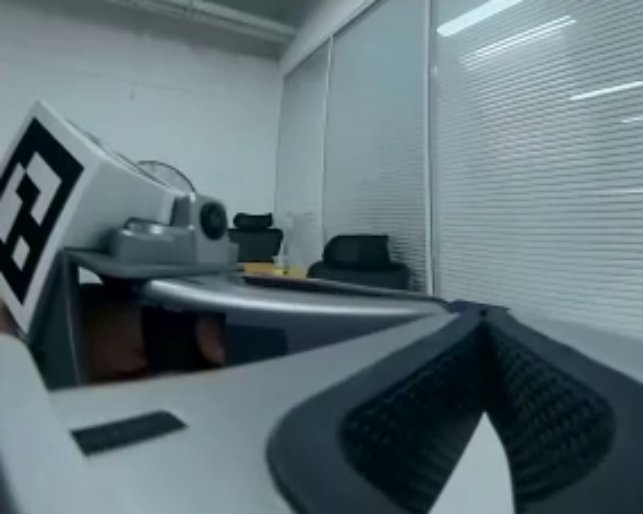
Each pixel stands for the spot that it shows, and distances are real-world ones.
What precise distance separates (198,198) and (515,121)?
1.114m

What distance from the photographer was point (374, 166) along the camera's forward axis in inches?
70.80

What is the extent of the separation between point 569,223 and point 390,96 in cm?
116.6

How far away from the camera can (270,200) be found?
11.551 feet

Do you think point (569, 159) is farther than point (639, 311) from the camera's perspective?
Yes

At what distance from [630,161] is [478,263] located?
0.672 meters

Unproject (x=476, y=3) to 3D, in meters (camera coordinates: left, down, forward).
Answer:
(-0.542, -1.010, 1.023)

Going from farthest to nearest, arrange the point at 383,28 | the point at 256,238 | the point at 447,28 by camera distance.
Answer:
the point at 256,238, the point at 383,28, the point at 447,28

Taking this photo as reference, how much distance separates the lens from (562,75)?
2.447 feet

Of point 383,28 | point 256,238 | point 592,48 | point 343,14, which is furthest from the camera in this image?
point 256,238

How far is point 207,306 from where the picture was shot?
0.393 ft

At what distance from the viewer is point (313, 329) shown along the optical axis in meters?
0.116

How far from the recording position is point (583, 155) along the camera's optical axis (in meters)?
0.741

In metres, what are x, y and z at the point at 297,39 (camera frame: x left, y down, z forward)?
(0.379, -1.992, 3.005)

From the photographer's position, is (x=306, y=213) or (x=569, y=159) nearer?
(x=569, y=159)

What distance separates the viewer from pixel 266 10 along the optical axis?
129.40 inches

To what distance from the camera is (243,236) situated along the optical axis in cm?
315.5

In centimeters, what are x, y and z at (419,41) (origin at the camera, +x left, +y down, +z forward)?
(-39.5, -100.5, 137.3)

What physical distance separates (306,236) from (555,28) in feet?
7.381

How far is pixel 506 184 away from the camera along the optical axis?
102.5 centimetres

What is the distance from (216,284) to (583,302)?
1039 millimetres

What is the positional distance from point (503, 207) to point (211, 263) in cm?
110.8

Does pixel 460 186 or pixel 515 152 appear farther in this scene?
pixel 460 186
